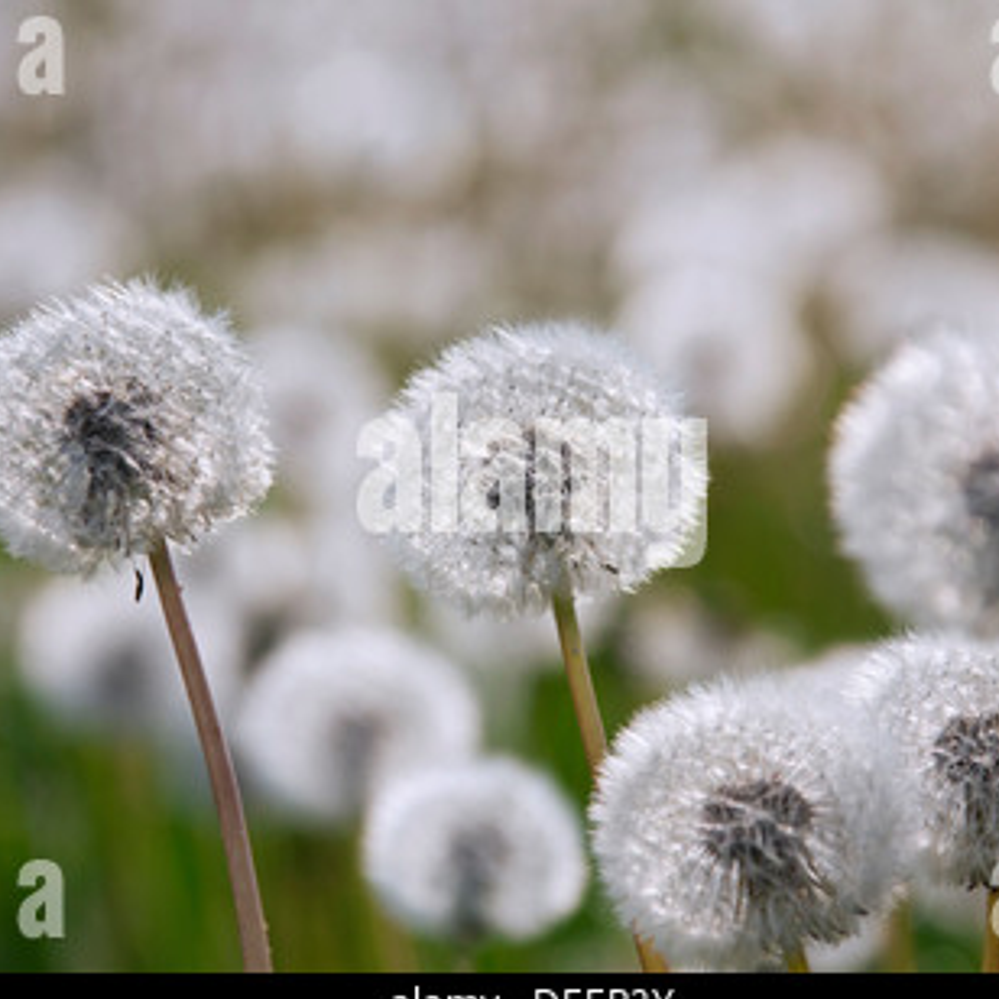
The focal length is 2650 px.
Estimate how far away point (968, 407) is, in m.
0.321
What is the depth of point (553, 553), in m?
0.374
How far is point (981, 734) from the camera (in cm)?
35.4
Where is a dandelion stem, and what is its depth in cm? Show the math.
Location: (215, 770)
Edge pixels: (160, 546), (267, 971)
Apparent size = √((267 − 160)² + (971 − 546)²) = 438 px
Real size ≈ 5.7 cm
Depth = focal length × real size ÷ apparent size = 2650 × 5.7 ÷ 438 = 34.5 cm
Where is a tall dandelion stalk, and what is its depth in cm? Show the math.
Location: (128, 475)
Edge pixels: (76, 300), (270, 968)
Apparent size = √((270 − 76)² + (968 − 300)²) = 696 px
Real size ≈ 10.0 cm
Depth = focal length × real size ÷ apparent size = 2650 × 10.0 ÷ 696 = 38.1 cm
